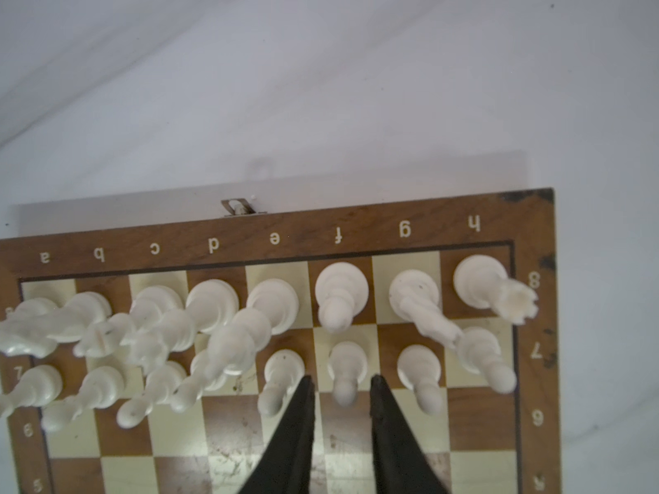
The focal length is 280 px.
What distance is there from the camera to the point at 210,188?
126 millimetres

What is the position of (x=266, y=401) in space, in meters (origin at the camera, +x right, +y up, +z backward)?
(-0.021, -0.048, -0.094)

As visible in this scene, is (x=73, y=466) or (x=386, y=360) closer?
(x=386, y=360)

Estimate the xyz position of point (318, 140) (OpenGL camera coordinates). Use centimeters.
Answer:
(-0.5, 4.3, -11.8)

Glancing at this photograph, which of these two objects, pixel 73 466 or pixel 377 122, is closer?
pixel 377 122

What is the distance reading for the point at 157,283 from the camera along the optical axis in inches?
4.66

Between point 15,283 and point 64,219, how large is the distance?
0.031m

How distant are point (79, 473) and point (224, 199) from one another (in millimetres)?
135

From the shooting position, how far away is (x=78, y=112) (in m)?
0.130

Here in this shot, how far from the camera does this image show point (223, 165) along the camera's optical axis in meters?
0.124

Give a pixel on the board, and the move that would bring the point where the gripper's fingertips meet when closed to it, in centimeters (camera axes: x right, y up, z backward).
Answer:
(279, 239), offset (-2.2, 4.9, -1.4)

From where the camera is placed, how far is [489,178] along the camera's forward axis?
112 mm

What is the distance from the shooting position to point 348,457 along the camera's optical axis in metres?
0.118

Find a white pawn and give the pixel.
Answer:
(348, 360)

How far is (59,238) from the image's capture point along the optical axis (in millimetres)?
122

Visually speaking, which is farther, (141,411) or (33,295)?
(33,295)

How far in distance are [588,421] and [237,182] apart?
18.3 cm

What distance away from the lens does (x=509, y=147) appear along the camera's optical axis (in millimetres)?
109

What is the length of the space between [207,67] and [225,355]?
11.3cm
